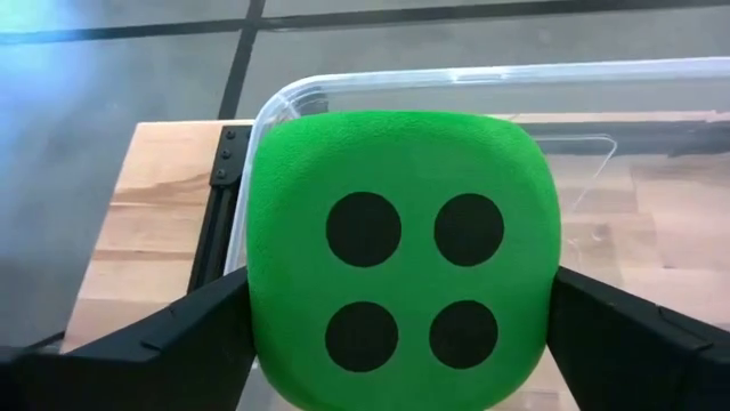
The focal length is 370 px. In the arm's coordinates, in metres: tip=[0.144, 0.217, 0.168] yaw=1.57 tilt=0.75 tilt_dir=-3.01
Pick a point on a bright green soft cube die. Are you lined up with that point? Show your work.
Bright green soft cube die: pixel (399, 290)
Going straight down, the gripper lands at: (402, 273)
Offset right in the image ≈ 0.000 m
Offset up in the image ≈ -0.009 m
Image right, in the arm's axes = (cos(yaw), sin(yaw)) = (cos(1.57), sin(1.57)) = (0.001, 1.000)
Image up, in the arm's axes = (-sin(yaw), cos(yaw)) = (-1.000, 0.001)
Move = offset right * image right + offset up * image up = 0.000 * (0.001, 1.000) + (-0.009) * (-1.000, 0.001) = (0.009, 0.000) m
Target = tip + move = (0.144, 0.217) + (0.009, 0.000) = (0.153, 0.217) m
Distance to move = sqrt(0.009^2 + 0.000^2) = 0.009 m
Lined up (within 0.02 m)? 0.009 < 0.02, so yes
